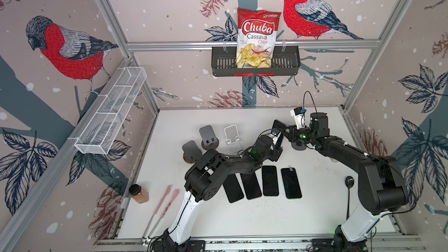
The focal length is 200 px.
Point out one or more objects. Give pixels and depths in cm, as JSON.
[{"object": "purple edged phone on stand", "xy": [252, 189], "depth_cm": 89.6}, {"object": "wooden round phone stand", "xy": [209, 140], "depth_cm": 101.1}, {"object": "black phone", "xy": [271, 186], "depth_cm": 90.1}, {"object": "black phone", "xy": [290, 178], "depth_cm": 94.3}, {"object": "white wire mesh basket", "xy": [96, 135], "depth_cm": 71.6}, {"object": "red cassava chips bag", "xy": [254, 49], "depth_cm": 88.0}]
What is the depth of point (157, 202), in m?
0.865
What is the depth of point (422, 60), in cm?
72.5
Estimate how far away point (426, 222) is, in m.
0.739
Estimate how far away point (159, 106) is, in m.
1.265
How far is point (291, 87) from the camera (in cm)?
118.1
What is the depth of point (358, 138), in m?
1.145
